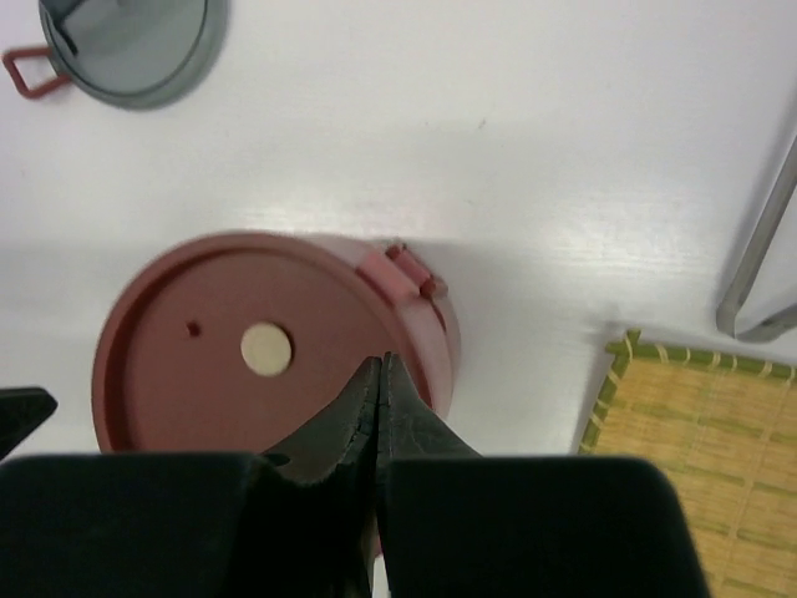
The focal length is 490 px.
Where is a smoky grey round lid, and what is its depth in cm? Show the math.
Pixel: (137, 55)
Edges: (54, 54), (216, 54)
Size in the image = 216 − 54 = 162 px
Actual size ≈ 12.0 cm
Distance = focal length × actual size ÷ size in the image = 490 × 12.0 ÷ 162 = 36.3 cm
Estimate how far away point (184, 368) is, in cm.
20.1
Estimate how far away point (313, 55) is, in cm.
33.2
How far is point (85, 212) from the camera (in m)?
0.381
